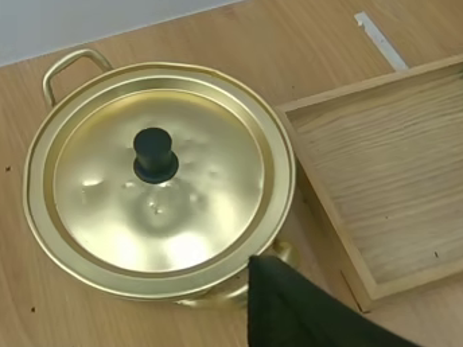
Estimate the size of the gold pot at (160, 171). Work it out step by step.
Physical span ~ 16.7 cm
Edges: (26, 160), (289, 202)
Span in pixels = sqrt((289 - 26)**2 + (202 - 160)**2) = 266 px
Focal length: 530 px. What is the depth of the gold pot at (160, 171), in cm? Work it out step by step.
Depth = focal length * physical span / span in pixels = 530 * 16.7 / 266 = 33.3 cm
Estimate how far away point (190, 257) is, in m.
0.296
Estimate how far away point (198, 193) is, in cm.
31.2
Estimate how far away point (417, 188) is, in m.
0.373
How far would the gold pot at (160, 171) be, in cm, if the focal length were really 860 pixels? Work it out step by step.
Depth = focal length * physical span / span in pixels = 860 * 16.7 / 266 = 54.0 cm
